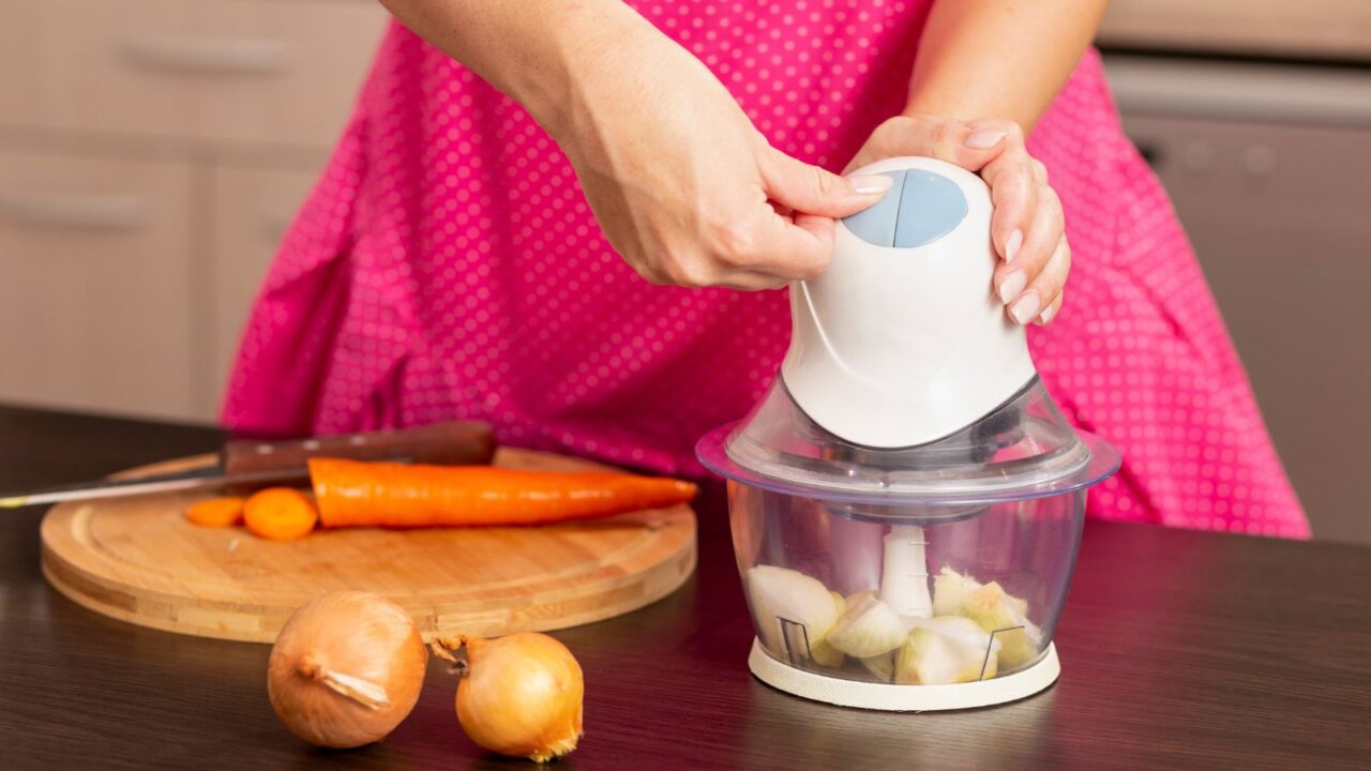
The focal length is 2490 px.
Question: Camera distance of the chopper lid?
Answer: It's about 39 in away.

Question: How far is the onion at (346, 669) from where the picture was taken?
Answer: I'd estimate 37 in.

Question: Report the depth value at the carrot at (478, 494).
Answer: Maybe 49 in.

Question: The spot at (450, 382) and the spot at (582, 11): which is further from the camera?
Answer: The farther one is the spot at (450, 382).

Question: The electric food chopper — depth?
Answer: I'd estimate 39 in.

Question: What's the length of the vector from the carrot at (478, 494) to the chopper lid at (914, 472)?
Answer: Roughly 12 in in a straight line.

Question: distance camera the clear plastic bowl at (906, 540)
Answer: About 40 in.

